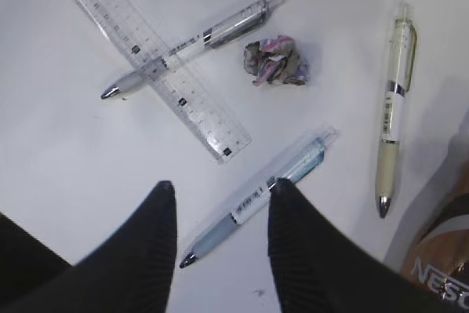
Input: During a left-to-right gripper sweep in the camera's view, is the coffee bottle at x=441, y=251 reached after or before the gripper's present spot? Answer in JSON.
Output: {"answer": "after"}
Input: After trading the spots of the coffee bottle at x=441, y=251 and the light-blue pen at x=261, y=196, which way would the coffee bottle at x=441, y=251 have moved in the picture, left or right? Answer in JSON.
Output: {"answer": "left"}
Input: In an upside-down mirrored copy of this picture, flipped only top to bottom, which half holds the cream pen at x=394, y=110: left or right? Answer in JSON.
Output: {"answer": "right"}
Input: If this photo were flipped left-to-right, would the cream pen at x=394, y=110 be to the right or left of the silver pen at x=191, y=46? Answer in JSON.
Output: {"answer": "left"}
